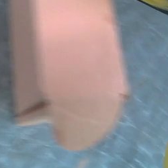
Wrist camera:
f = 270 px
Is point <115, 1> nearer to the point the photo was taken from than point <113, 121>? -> No
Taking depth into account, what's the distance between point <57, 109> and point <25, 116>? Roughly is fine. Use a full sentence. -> From point <57, 109> to point <25, 116> it is 78mm.
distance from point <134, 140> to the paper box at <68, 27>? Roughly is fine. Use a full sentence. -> A straight line from point <134, 140> to the paper box at <68, 27> would be 165mm long.
